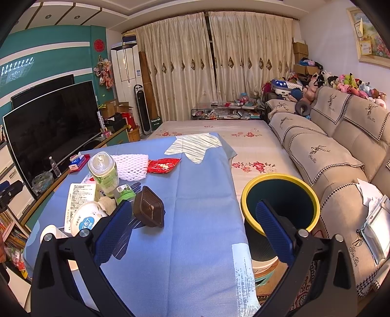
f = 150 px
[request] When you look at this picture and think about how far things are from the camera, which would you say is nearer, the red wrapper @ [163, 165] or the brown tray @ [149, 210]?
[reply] the brown tray
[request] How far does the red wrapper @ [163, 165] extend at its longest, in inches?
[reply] about 3.4 inches
